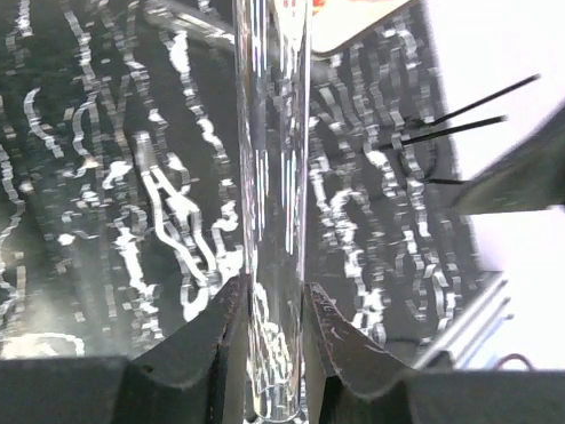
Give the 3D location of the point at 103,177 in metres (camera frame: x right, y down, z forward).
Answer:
(-0.113, -0.021, 0.283)

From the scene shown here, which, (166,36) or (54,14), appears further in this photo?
(166,36)

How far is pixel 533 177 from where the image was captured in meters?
0.190

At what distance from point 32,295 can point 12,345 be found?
0.029 m

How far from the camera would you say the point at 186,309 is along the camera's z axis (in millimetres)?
314

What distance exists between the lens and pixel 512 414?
0.031 m

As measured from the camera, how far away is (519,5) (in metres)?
0.567

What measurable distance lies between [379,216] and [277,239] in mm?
365

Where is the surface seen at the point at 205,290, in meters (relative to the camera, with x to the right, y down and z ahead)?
(-0.057, 0.058, 0.325)

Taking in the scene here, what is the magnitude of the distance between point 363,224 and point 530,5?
0.365 m

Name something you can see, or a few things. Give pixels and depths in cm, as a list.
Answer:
- tube [271,175]: 12.2 cm

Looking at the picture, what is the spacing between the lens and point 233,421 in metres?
0.086

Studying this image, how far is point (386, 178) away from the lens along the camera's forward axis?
490 mm

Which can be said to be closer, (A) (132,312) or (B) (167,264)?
(A) (132,312)

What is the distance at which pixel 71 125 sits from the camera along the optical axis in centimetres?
27.3

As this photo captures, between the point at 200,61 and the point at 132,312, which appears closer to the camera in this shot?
the point at 132,312

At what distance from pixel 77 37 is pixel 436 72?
1.487ft

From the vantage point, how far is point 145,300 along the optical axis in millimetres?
294
